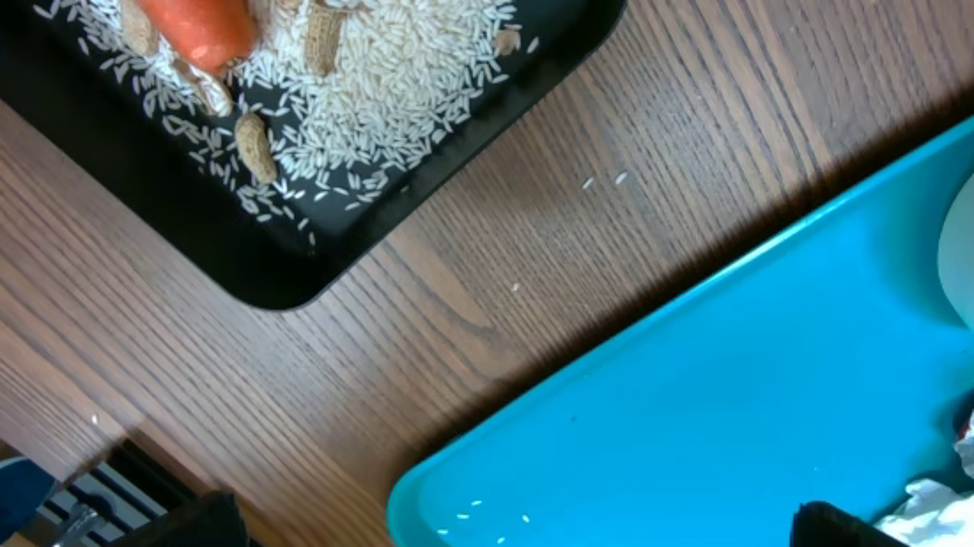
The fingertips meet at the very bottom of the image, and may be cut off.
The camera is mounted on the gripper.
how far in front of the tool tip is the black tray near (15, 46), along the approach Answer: I'd say 17.0cm.
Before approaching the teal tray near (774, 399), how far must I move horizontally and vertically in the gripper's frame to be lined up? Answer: Aligning the claw with the teal tray near (774, 399) in the gripper's frame takes 12.7cm to the right and 8.8cm down.
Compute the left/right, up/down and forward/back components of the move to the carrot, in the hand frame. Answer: Looks like 10.2cm to the left, 7.6cm up and 13.8cm forward.
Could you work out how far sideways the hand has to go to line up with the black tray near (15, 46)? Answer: Close to 19.2cm to the left.
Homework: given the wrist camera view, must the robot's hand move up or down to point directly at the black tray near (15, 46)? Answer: Shift up, then it points at the black tray near (15, 46).
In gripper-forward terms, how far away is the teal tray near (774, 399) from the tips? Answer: Approx. 16.8cm.
